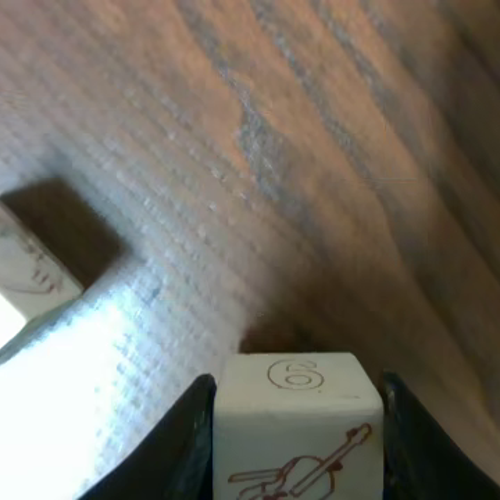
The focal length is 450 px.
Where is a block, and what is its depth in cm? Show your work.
Location: (299, 410)
Endpoints: (214, 426), (381, 426)
Size in the image = 381 - 214 = 167 px
Real size ≈ 2.9 cm
Distance from the camera = focal length · real size / size in the image = 450 · 2.9 / 167 = 7.8 cm
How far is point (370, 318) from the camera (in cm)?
11.6
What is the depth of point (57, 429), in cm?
11.1
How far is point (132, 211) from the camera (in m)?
0.108
